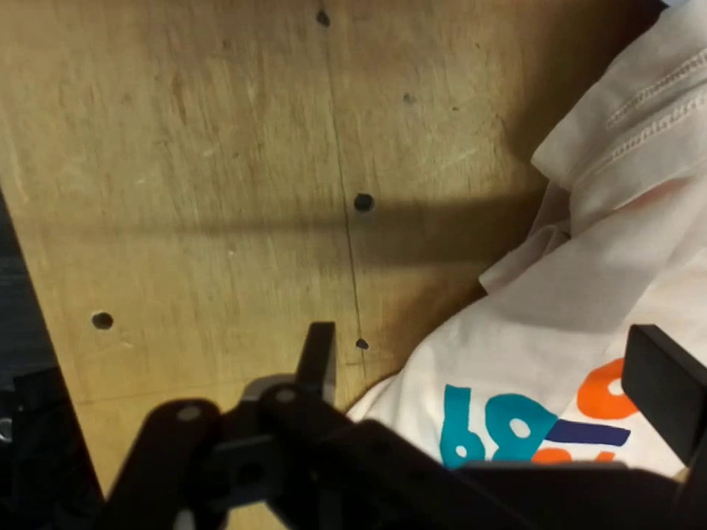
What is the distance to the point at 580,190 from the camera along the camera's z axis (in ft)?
0.640

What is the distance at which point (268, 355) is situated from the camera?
26.7 centimetres

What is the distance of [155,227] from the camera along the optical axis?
24.2 cm

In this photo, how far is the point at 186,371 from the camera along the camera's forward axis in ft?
0.875

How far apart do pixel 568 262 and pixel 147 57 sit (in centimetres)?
18.2

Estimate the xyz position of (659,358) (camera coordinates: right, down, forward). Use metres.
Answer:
(0.079, 0.024, 0.136)

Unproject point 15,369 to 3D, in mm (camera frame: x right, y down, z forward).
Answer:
(-760, 235, 1256)

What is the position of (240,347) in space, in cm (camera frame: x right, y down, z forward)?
(-5.4, 4.0, 26.4)

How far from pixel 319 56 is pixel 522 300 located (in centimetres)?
12.8

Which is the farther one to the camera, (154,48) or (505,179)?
(505,179)

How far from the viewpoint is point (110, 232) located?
24.2cm

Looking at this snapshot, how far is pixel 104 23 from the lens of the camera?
0.216m

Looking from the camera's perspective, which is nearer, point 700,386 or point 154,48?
point 700,386

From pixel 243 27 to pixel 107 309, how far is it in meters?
0.139

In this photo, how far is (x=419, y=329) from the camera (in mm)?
267

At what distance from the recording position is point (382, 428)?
0.097 m

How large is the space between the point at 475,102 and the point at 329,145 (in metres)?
0.066

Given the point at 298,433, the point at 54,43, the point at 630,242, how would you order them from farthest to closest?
1. the point at 54,43
2. the point at 630,242
3. the point at 298,433

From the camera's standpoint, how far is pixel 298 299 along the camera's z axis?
0.846 ft

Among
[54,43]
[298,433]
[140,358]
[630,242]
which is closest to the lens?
[298,433]

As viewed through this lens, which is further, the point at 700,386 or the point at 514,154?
the point at 514,154

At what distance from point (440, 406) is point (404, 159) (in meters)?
0.114

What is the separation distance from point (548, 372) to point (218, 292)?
15.0cm
